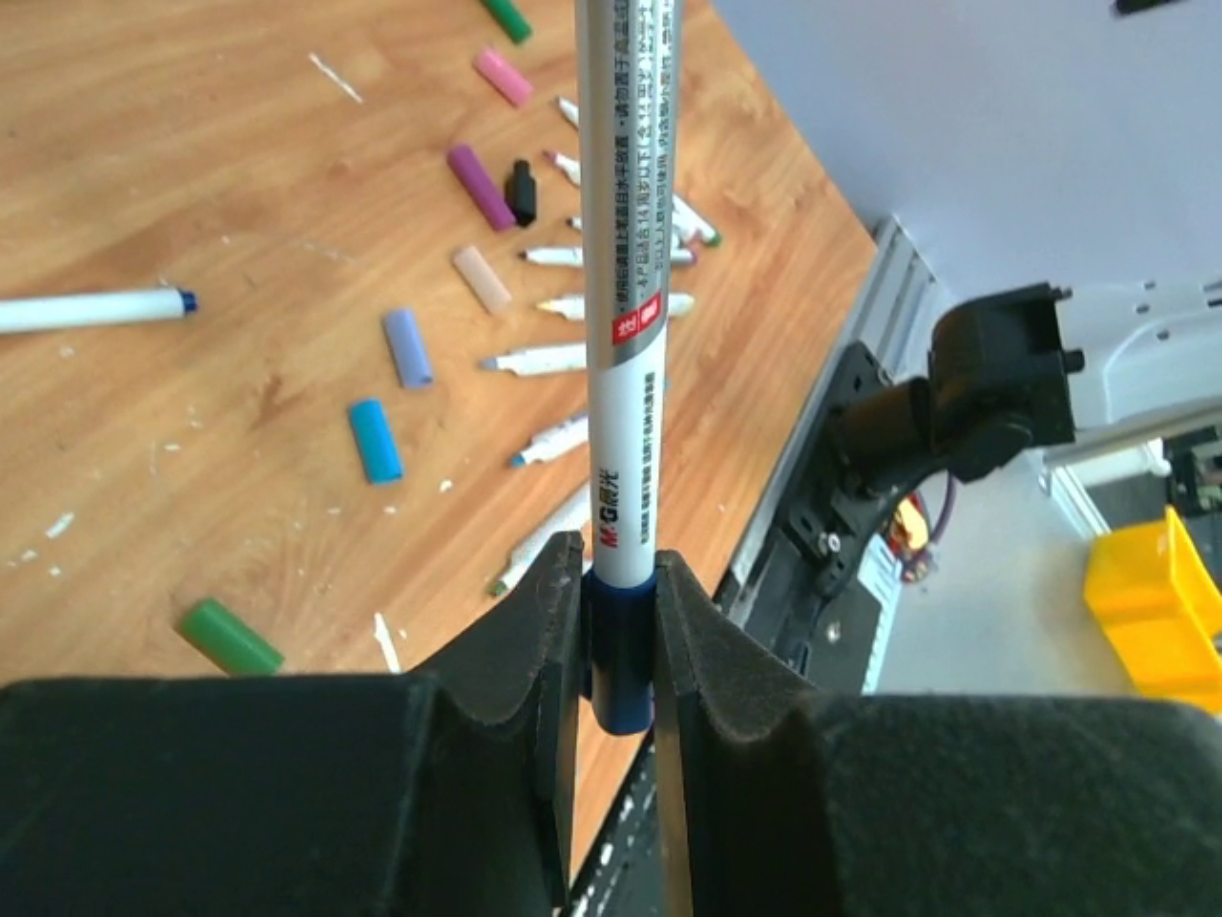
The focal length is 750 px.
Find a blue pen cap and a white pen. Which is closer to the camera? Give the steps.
Blue pen cap: at (375, 440), depth ≈ 27.5 cm
White pen: at (44, 314), depth ≈ 21.9 cm
Compare the depths: 21.9 < 27.5
Closer to the camera: white pen
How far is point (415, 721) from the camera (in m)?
0.036
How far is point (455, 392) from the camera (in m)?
0.315
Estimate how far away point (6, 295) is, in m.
0.220
